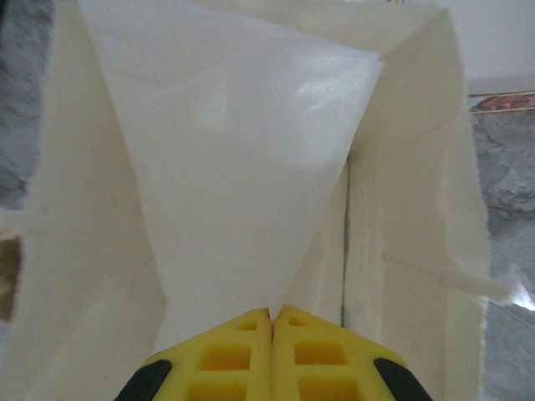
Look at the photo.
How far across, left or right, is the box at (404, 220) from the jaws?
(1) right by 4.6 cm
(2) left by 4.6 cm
1
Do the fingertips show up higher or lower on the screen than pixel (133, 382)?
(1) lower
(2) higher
2
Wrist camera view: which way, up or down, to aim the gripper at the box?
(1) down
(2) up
2
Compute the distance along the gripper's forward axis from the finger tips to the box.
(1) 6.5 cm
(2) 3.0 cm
2
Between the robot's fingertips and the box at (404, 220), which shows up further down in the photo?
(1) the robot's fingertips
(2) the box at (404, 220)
1
